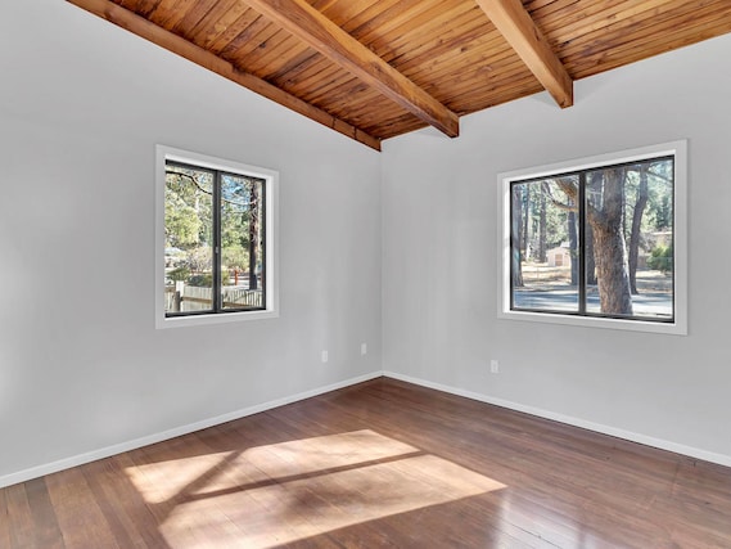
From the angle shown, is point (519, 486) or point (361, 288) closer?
point (519, 486)

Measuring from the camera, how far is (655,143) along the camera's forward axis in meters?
2.96

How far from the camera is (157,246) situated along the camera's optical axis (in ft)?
10.3

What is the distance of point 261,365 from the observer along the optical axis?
382cm

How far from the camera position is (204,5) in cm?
290

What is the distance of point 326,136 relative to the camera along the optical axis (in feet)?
14.4

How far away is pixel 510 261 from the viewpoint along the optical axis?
390cm

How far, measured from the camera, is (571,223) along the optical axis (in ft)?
11.7

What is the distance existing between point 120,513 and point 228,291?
74.5 inches

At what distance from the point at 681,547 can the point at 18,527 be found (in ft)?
11.0

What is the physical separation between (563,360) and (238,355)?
9.49ft

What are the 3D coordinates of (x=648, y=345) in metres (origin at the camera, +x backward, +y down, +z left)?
(-3.01, 0.54, -2.15)

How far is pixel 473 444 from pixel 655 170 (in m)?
2.54

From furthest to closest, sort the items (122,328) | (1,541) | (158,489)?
(122,328) > (158,489) > (1,541)

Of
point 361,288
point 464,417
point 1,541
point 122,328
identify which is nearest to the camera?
point 1,541

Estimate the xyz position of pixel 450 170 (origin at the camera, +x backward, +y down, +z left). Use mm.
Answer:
(-4254, -1112, -907)

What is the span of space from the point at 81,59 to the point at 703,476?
16.4ft

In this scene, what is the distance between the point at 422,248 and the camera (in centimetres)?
454

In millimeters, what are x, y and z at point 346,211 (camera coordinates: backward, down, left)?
(-4576, -723, 220)

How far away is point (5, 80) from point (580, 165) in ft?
13.7

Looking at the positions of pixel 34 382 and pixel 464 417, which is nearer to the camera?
pixel 34 382

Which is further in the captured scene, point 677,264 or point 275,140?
point 275,140

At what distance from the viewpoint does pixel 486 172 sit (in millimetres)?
3967
